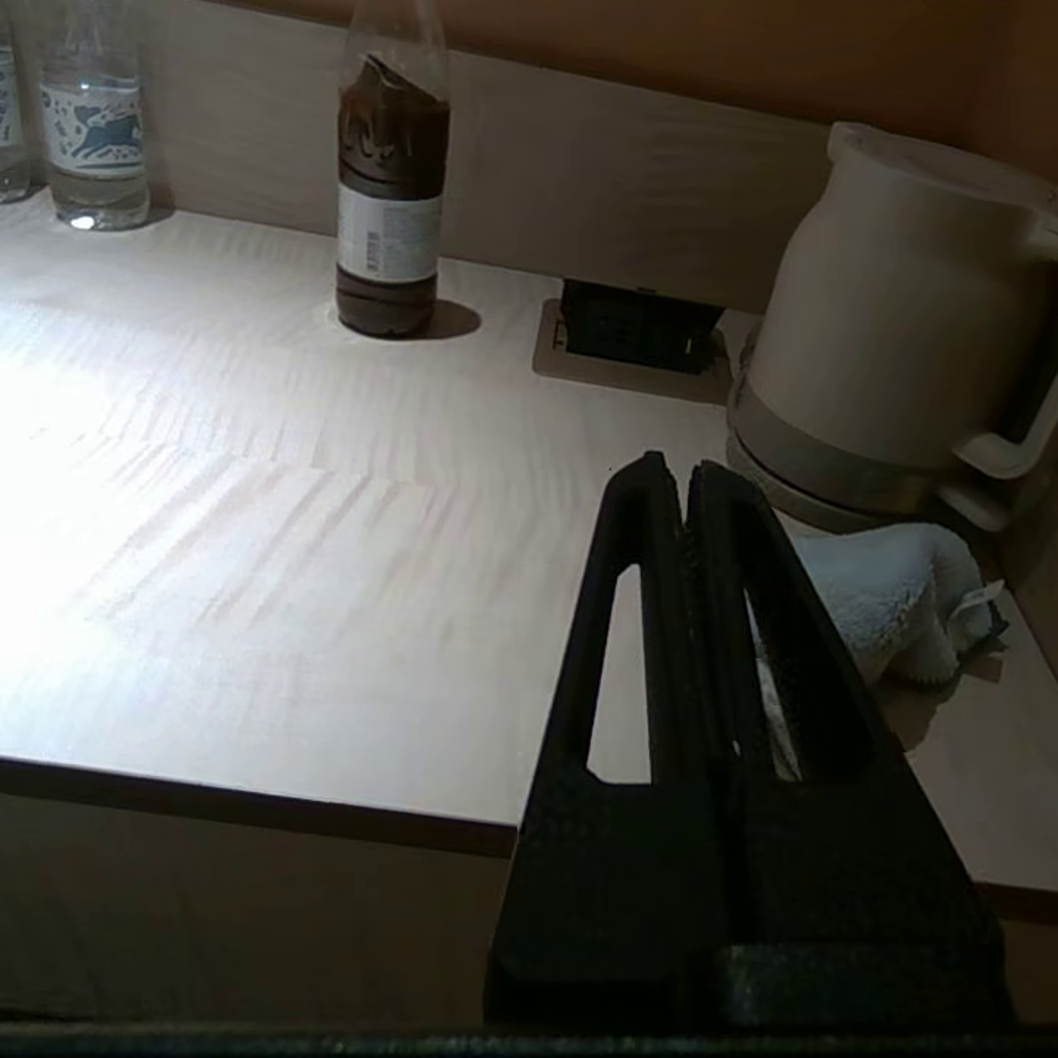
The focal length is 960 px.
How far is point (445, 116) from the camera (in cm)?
55.6
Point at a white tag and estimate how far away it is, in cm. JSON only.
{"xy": [385, 229], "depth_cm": 56.9}
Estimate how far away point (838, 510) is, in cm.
51.0
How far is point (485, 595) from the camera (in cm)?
42.9
